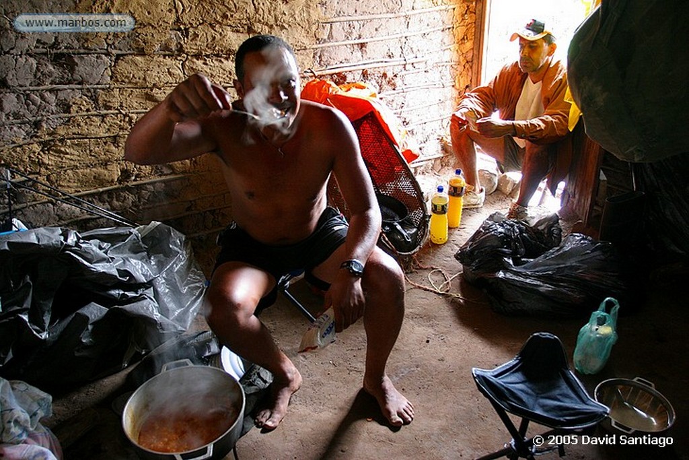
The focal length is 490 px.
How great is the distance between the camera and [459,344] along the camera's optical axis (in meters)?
2.79

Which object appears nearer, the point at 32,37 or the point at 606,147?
the point at 606,147

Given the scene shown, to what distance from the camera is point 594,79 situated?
1464mm

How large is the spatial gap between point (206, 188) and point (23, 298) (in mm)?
1479

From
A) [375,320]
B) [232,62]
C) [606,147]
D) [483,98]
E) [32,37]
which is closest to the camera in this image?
[606,147]

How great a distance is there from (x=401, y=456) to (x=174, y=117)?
1.69 m

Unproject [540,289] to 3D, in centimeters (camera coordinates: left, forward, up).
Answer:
(-115, 288, -35)

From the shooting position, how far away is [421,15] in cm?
425

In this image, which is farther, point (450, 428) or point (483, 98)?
point (483, 98)

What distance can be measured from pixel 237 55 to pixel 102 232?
134cm

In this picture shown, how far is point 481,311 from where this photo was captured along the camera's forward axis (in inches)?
120

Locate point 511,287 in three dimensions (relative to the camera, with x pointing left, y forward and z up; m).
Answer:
(-1.00, 2.95, -0.34)

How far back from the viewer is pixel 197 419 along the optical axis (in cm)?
203

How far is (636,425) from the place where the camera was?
2.15 m

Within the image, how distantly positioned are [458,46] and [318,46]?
1.59m

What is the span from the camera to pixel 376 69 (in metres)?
4.17

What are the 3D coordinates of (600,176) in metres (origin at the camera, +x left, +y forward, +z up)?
(-1.81, 3.46, 0.38)

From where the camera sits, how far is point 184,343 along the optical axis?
8.43 ft

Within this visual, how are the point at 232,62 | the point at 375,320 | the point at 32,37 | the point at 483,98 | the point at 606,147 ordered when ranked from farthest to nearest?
1. the point at 483,98
2. the point at 232,62
3. the point at 32,37
4. the point at 375,320
5. the point at 606,147

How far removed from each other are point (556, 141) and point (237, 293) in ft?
9.13

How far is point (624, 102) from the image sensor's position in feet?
4.75

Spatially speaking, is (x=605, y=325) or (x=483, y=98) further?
(x=483, y=98)

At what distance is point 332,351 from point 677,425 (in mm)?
1662
